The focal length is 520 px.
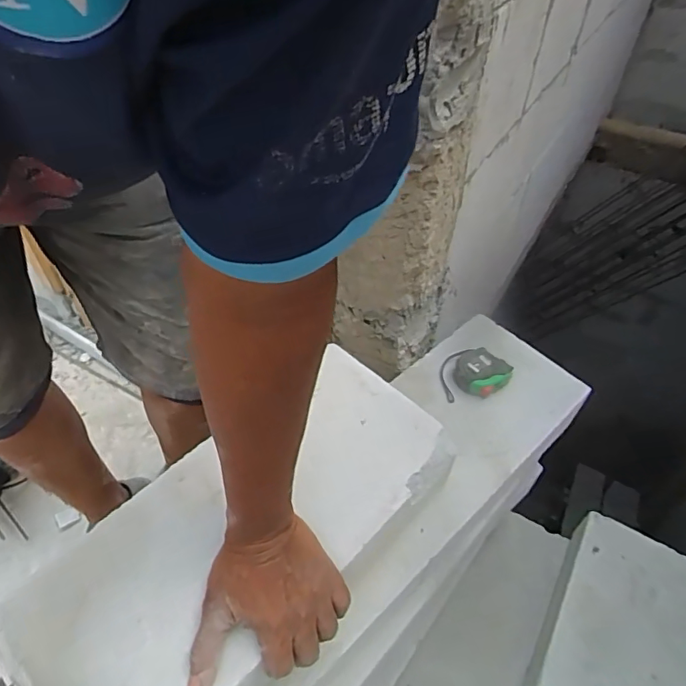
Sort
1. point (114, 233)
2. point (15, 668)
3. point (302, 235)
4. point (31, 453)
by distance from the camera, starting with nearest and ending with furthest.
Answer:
point (302, 235), point (15, 668), point (114, 233), point (31, 453)

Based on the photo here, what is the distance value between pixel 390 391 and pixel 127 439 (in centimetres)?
80.6

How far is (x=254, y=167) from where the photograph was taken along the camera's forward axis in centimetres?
18.5

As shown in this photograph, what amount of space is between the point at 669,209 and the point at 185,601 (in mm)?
2651

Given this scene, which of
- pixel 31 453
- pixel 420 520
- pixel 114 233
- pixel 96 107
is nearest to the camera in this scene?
pixel 96 107

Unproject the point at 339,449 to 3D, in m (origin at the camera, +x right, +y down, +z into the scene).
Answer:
(-0.004, 0.116, 0.571)

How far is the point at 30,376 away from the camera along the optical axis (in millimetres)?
630

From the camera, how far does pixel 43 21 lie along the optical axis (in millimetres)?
157

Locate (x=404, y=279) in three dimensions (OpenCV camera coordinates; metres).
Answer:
(0.076, -0.079, 0.638)

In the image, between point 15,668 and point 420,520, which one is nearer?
point 15,668

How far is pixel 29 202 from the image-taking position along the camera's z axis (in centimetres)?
25.9

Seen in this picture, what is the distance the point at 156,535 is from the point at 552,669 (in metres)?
0.72

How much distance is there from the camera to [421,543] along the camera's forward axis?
1.942 feet

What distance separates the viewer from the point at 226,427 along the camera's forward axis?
34.2 cm

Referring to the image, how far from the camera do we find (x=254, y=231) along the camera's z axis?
0.23 metres

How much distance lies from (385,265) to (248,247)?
1.361ft

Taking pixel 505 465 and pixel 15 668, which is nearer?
pixel 15 668

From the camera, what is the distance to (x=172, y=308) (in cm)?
55.9

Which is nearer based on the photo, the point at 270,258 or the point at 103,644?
the point at 270,258

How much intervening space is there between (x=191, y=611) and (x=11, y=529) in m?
0.78

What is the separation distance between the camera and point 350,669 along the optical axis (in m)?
0.61

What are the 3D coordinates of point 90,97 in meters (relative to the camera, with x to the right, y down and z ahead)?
(-0.091, -0.089, 0.188)

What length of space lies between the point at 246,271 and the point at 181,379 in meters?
0.41
